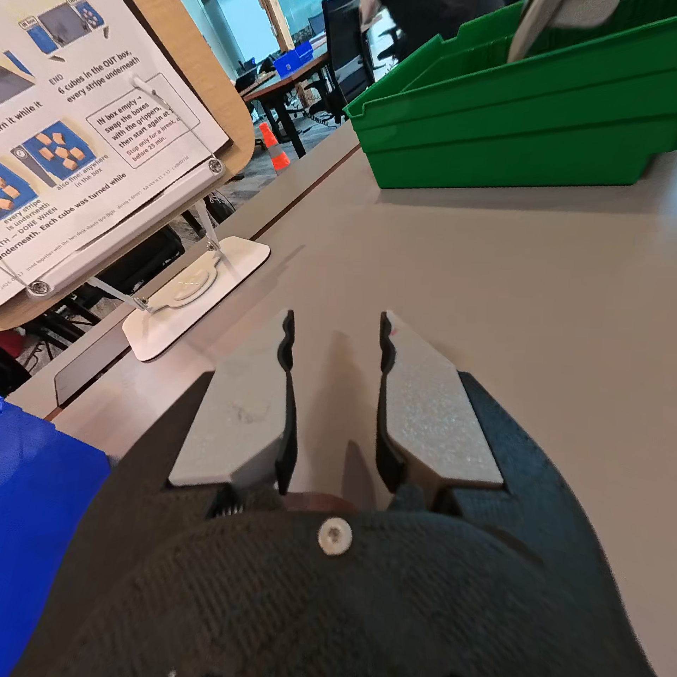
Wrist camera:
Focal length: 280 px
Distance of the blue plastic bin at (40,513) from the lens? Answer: approximately 15.5 cm
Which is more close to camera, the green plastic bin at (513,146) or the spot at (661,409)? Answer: the spot at (661,409)
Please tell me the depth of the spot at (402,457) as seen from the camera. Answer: approximately 6.8 cm
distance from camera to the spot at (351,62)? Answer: approximately 245.6 cm
